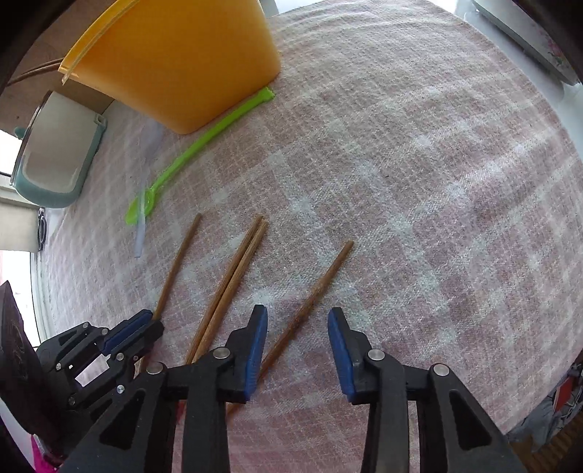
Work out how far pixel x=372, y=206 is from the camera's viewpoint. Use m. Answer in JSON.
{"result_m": 0.129}

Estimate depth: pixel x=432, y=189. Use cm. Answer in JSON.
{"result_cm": 12.0}

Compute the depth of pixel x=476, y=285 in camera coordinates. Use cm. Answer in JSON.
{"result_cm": 10.8}

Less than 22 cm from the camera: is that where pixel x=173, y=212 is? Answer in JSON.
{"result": true}

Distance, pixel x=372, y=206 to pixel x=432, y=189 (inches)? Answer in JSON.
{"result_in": 1.7}

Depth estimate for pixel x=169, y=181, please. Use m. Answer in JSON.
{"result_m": 0.170}

